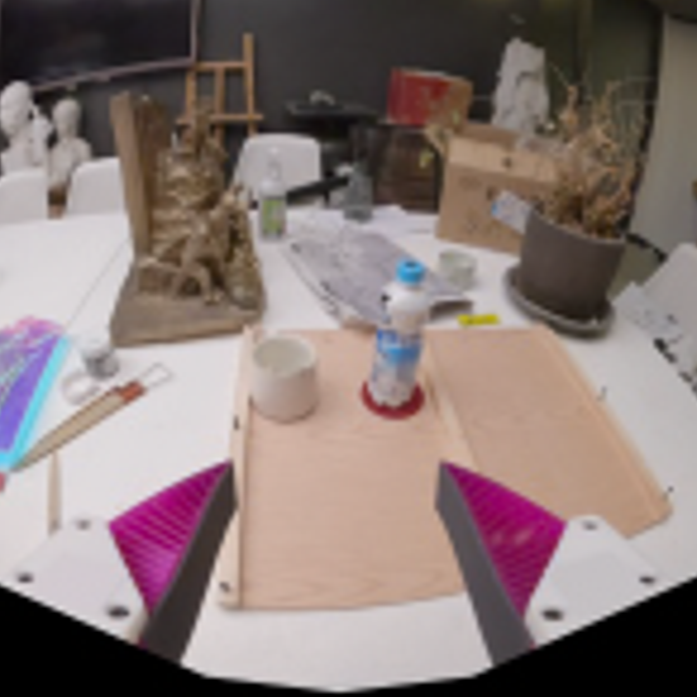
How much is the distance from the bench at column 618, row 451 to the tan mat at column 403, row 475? 0.339 meters
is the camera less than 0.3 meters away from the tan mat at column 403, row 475 No
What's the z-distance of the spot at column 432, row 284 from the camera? 0.836 meters
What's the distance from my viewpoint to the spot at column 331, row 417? 0.555 meters
